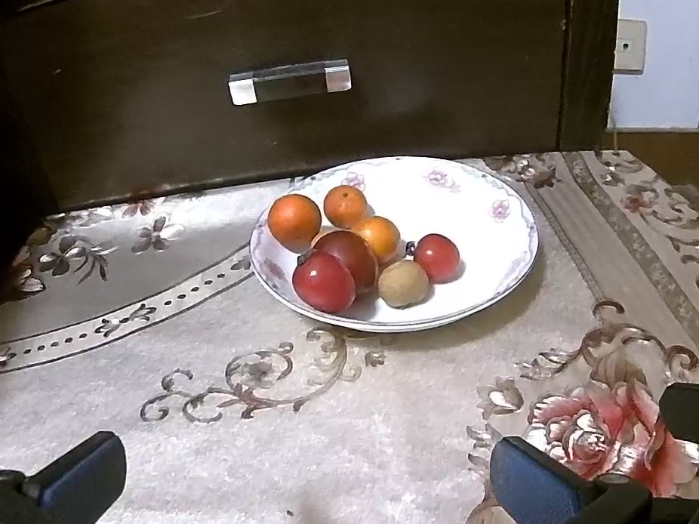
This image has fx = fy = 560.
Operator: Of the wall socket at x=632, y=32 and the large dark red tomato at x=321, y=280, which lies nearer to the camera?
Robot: It's the large dark red tomato.
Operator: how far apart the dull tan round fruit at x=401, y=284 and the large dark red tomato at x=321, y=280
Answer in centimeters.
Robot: My estimate is 5.2 cm.
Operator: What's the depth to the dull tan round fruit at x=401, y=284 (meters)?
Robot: 0.312 m, roughly.
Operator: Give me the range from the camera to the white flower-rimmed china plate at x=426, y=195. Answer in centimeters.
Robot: About 39.3 cm.
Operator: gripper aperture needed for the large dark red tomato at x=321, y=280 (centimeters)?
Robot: I'd put it at 3.4 cm.
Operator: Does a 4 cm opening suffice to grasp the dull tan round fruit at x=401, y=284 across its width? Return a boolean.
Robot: true
